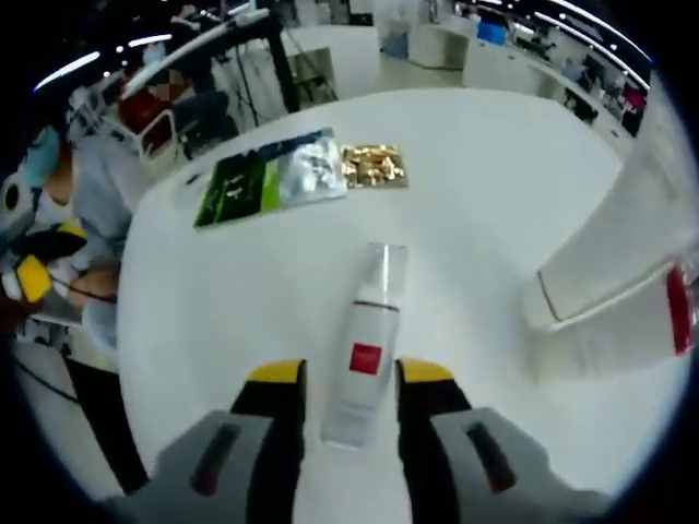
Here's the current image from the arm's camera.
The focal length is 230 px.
Point 372,453 appears at a camera distance of 10 cm.
Out of point 405,299 and point 311,66, closest to the camera is point 405,299.
Measured from the camera, point 426,370 is 10 cm away.
Of point 345,87 and point 209,252, the more remote from the camera is point 345,87.
Measured from the camera, point 501,252 is 16 cm away.
